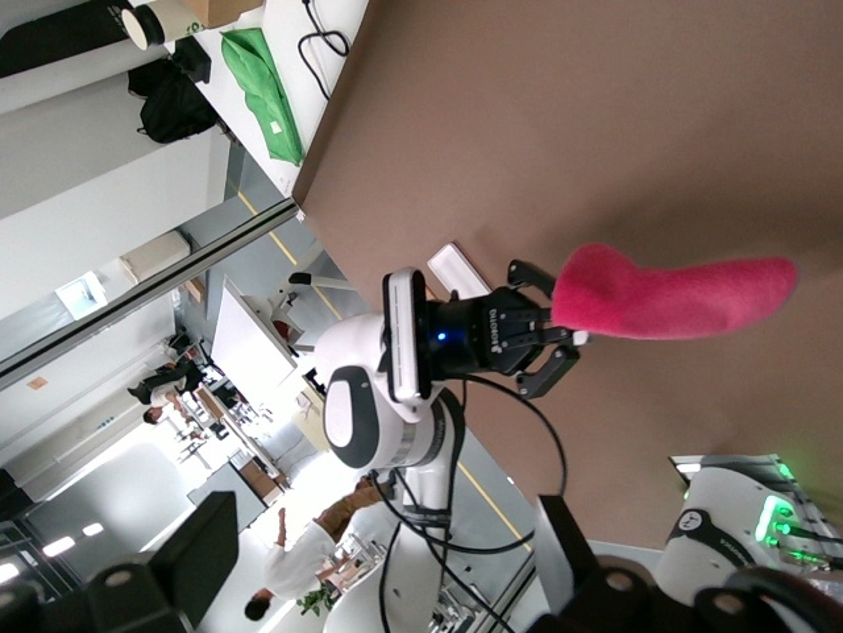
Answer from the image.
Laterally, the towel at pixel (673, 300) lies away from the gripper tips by 22.7cm right.
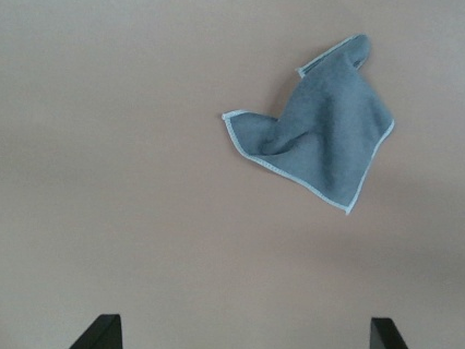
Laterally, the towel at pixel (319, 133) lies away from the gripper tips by 6.6cm right.
